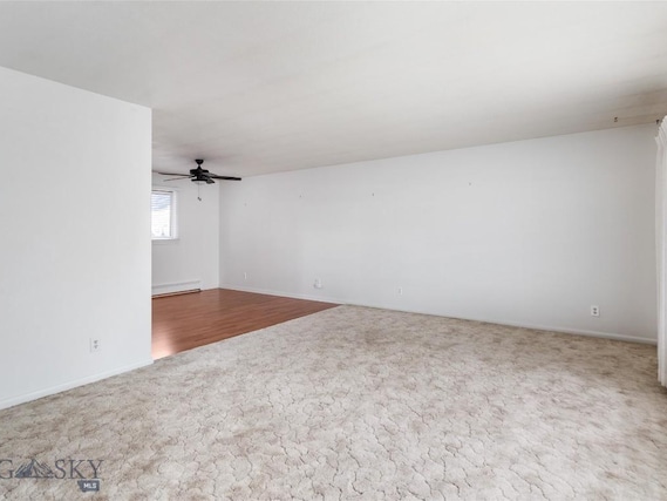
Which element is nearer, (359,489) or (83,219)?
(359,489)

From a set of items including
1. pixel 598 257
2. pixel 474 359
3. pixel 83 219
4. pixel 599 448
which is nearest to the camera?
pixel 599 448

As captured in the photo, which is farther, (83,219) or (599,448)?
(83,219)

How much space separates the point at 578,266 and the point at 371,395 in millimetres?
3317

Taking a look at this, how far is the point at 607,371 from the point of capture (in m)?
3.27

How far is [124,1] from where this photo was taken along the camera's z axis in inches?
71.7

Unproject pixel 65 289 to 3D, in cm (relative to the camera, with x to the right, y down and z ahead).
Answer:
(-217, 31, 293)

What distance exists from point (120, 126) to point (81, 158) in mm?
461

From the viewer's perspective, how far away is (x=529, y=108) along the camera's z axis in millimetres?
3489

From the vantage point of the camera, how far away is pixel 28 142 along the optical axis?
8.94 ft

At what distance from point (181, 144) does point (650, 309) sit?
6.11 metres

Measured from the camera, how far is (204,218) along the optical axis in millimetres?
8190

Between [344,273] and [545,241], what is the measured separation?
3.25 m

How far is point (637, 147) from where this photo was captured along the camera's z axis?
4.07 metres

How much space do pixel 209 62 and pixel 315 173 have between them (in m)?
4.36

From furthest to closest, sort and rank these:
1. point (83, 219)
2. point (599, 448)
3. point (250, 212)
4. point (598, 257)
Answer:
point (250, 212), point (598, 257), point (83, 219), point (599, 448)

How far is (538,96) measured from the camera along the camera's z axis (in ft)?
10.5

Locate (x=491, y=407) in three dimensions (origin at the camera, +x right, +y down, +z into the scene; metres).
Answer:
(1.16, 1.15, 2.61)

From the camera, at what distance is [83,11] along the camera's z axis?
1892 millimetres

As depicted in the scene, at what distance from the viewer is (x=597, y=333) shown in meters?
4.36

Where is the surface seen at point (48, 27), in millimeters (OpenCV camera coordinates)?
(-1624, -1270, 2067)

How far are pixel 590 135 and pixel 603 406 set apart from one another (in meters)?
3.25

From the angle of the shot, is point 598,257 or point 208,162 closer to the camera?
point 598,257
